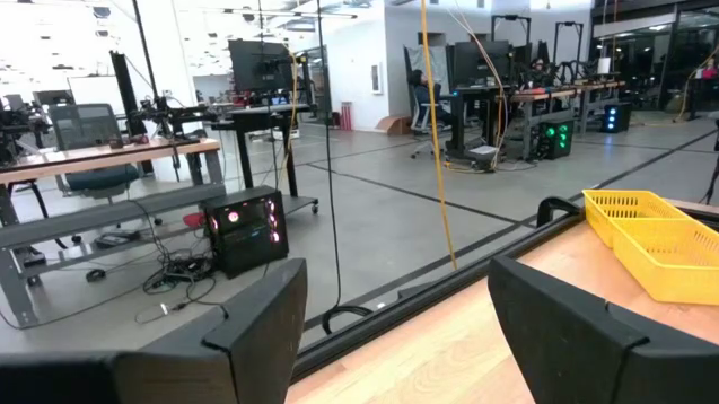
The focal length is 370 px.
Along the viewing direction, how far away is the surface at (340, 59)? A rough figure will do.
about 6.3 m
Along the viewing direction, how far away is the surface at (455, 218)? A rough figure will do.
about 3.1 m
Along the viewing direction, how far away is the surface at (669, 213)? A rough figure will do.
about 0.6 m
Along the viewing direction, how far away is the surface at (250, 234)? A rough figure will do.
about 2.5 m
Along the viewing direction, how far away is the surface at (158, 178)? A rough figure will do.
about 3.3 m
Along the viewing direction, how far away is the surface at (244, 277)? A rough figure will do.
about 2.4 m
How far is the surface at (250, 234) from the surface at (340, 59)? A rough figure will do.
about 4.6 m
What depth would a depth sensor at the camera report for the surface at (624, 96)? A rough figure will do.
about 5.2 m
